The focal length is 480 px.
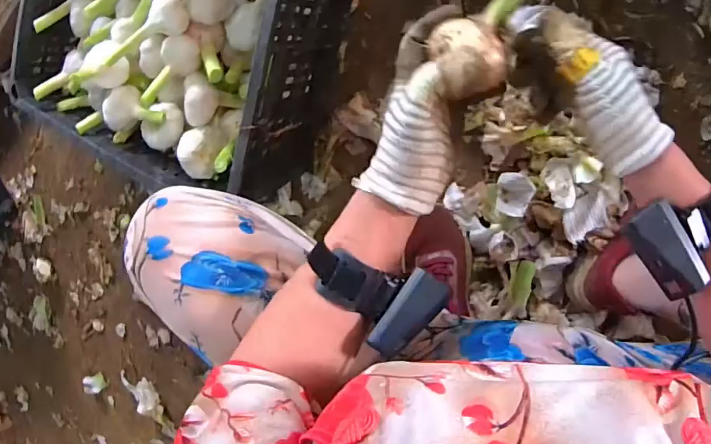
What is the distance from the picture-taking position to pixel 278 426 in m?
0.273

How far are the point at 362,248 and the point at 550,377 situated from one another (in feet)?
0.504

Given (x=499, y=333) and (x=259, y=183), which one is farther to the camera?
(x=259, y=183)

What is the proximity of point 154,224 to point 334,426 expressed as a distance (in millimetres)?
229

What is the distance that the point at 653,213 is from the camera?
264 millimetres

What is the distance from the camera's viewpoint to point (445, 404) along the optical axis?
24.2 cm

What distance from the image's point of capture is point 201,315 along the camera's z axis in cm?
37.9

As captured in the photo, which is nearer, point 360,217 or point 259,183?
point 360,217

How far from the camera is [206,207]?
0.394 m

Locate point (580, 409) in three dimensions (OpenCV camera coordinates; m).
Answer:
(0.117, 0.110, 0.231)

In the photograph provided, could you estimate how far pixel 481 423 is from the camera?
231 mm

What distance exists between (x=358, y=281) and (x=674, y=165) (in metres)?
0.237

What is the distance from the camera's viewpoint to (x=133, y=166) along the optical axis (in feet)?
1.701

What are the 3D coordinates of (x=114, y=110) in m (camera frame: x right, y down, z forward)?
(-0.293, -0.117, 0.516)

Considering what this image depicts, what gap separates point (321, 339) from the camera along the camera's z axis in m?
0.343

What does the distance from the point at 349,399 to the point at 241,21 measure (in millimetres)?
429

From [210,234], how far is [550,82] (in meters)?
0.300

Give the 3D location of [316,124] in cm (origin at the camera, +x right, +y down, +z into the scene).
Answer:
(-5.3, -13.2, 64.3)

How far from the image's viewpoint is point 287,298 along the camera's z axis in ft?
1.137

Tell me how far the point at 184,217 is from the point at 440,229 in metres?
0.332
